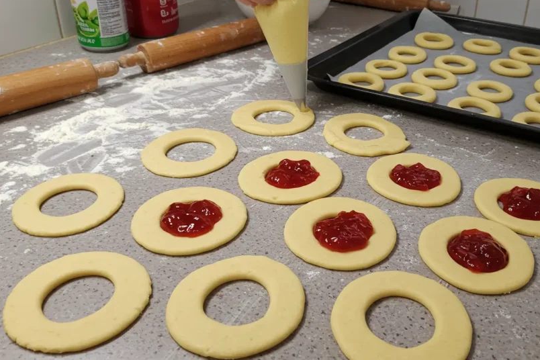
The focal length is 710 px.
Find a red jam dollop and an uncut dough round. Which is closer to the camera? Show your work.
Red jam dollop: at (344, 232), depth ~ 44.4 cm
Uncut dough round: at (87, 326), depth ~ 37.7 cm
Comparison: 37.7 < 44.4
Closer to the camera: uncut dough round
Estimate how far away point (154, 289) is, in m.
0.407
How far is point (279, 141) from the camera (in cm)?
56.7
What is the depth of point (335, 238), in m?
0.439
